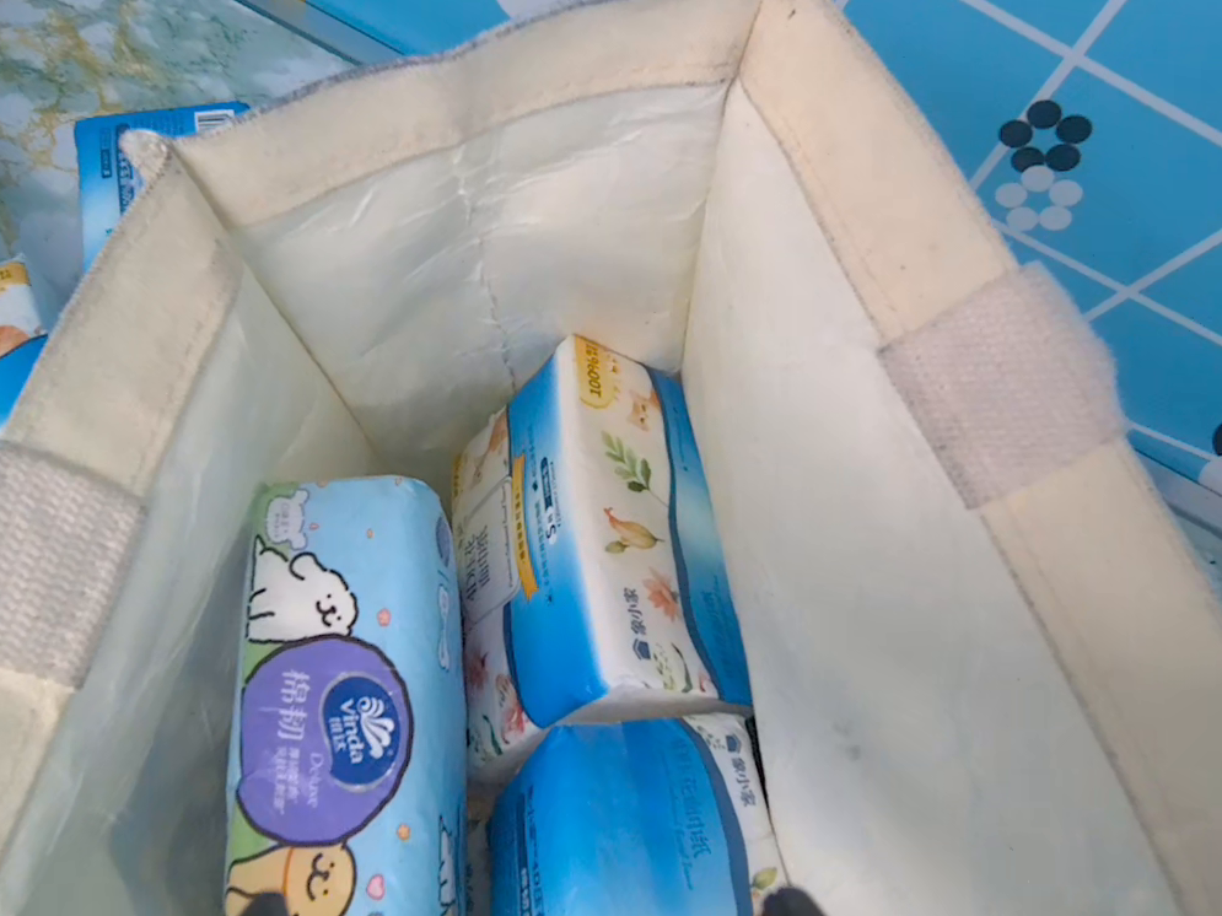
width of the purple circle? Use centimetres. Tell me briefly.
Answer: Around 3.7 centimetres, I'd say.
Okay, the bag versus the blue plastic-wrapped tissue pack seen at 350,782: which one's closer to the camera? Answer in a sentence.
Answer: The blue plastic-wrapped tissue pack is closest.
